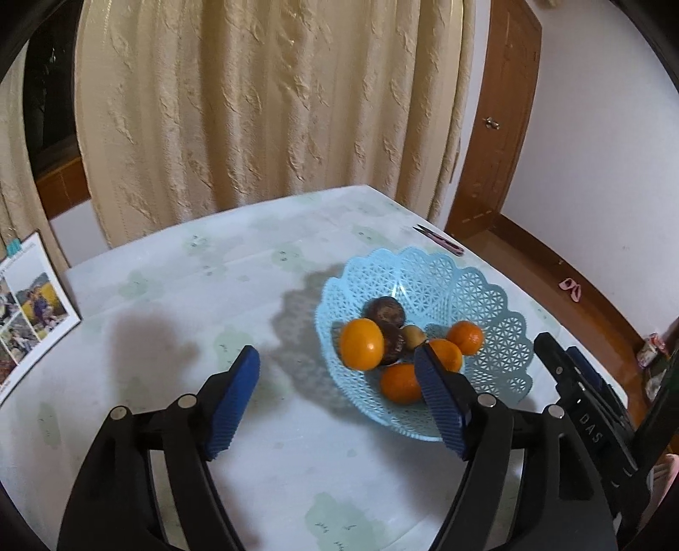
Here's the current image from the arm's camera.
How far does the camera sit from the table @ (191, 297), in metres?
Maybe 0.286 m.
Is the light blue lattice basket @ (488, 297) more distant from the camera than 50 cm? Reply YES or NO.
NO
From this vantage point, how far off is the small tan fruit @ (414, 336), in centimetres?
24.1 cm.
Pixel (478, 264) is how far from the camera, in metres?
Roughly 0.388 m.
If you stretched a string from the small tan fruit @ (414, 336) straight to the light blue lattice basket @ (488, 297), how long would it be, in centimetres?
I'd say 11.0 cm.
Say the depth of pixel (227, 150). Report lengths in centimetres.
The depth is 48.4 cm.
